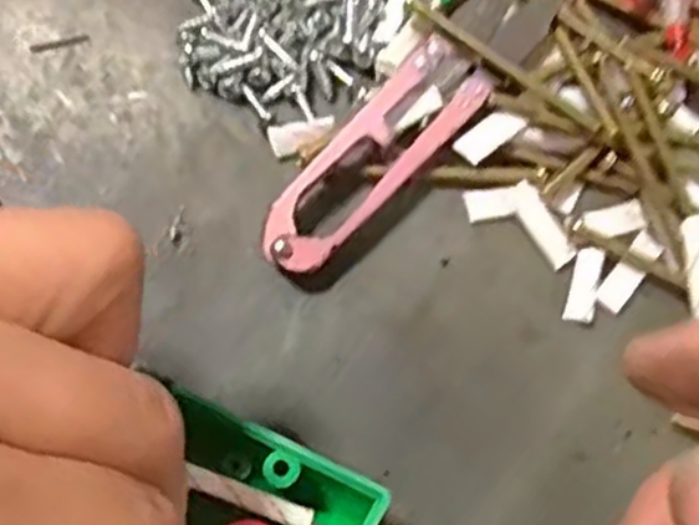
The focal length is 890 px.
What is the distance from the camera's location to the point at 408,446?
0.673ft

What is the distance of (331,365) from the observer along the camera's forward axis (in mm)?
209

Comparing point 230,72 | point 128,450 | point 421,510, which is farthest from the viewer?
point 230,72

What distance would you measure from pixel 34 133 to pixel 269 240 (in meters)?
0.069

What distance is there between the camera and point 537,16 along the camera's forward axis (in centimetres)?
22.8

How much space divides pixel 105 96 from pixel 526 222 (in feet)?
0.365

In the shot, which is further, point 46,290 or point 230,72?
point 230,72

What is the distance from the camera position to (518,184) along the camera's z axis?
0.723ft

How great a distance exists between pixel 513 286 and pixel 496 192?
2.4cm

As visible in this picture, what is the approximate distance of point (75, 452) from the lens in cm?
12.7

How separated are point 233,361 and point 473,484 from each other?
0.063 m

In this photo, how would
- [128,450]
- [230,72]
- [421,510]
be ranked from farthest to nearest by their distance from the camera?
1. [230,72]
2. [421,510]
3. [128,450]

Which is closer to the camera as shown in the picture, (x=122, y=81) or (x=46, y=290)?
(x=46, y=290)

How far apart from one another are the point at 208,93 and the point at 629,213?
0.111 m

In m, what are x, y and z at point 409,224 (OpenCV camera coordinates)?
(0.015, -0.009, 0.220)

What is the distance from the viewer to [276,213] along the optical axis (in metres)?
0.209

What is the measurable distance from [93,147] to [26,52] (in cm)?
3.2

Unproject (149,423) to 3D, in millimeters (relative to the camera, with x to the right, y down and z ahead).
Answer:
(-31, 25, 139)

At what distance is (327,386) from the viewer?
0.208 m

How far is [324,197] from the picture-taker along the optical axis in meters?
0.223

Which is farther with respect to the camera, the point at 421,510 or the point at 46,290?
the point at 421,510

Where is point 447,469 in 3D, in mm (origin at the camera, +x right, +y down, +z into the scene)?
(23, 48, 205)

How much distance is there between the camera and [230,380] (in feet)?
0.682
